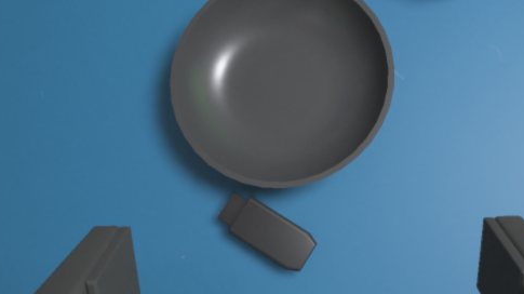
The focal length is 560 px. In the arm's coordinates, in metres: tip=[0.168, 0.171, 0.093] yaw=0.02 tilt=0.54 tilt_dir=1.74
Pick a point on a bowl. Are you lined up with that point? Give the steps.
Bowl: pixel (282, 79)
Going straight down, the gripper lands at: (337, 260)
Error right in the picture ≈ -0.025 m
Error up in the picture ≈ 0.096 m
Picture right, in the arm's axes = (cos(yaw), sin(yaw)) = (cos(0.02), sin(0.02)) = (1.000, 0.020)
Picture up, in the arm's axes = (-sin(yaw), cos(yaw)) = (-0.020, 1.000)
Move = error right * picture right + error up * picture up = -0.025 * (1.000, 0.020) + 0.096 * (-0.020, 1.000) = (-0.027, 0.096) m
New position = tip + move = (0.168, 0.171) + (-0.027, 0.096) = (0.141, 0.267) m
Length of the move = sqrt((-0.027)^2 + 0.096^2) = 0.100 m
Lined up (within 0.02 m)? 0.100 >= 0.02, so no
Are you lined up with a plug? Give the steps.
Plug: pixel (268, 231)
Going straight down, the gripper lands at: (337, 260)
Error right in the picture ≈ -0.033 m
Error up in the picture ≈ 0.015 m
Picture right, in the arm's axes = (cos(yaw), sin(yaw)) = (cos(0.02), sin(0.02)) = (1.000, 0.020)
Picture up, in the arm's axes = (-sin(yaw), cos(yaw)) = (-0.020, 1.000)
Move = error right * picture right + error up * picture up = -0.033 * (1.000, 0.020) + 0.015 * (-0.020, 1.000) = (-0.033, 0.014) m
New position = tip + move = (0.168, 0.171) + (-0.033, 0.014) = (0.135, 0.185) m
Length of the move = sqrt((-0.033)^2 + 0.014^2) = 0.036 m
Lined up (within 0.02 m)? 0.036 >= 0.02, so no
